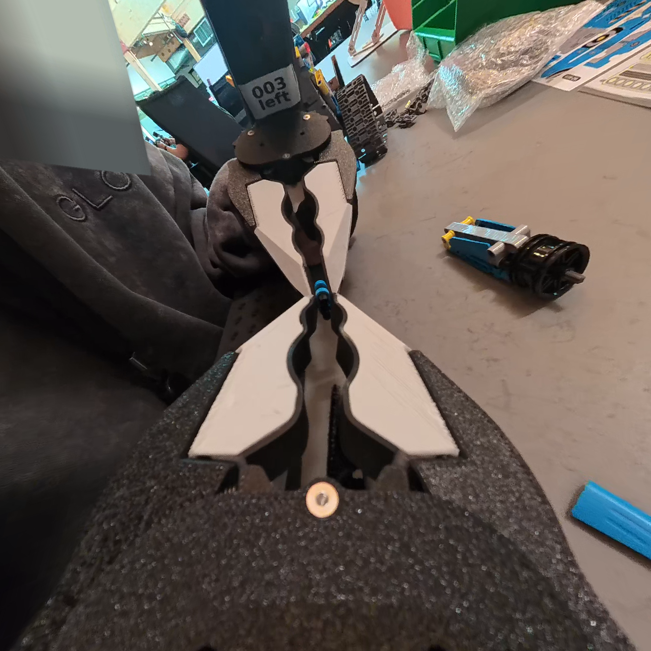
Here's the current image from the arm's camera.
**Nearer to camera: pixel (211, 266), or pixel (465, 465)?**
pixel (465, 465)

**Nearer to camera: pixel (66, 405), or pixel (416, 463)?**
pixel (416, 463)

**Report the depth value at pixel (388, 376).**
0.084 m

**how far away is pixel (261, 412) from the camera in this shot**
0.073 m

